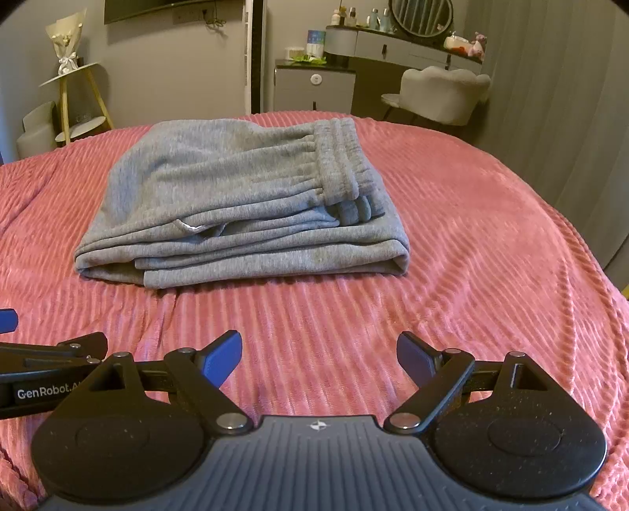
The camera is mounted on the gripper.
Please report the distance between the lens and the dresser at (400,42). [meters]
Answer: 1.229 m
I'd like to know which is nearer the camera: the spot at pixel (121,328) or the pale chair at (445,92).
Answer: the spot at pixel (121,328)
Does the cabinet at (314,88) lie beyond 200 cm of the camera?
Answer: nope
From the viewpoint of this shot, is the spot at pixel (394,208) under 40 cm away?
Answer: yep
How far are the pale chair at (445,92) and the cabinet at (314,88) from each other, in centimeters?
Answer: 71.0 cm
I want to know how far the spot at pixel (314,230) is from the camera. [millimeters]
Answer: 285 mm
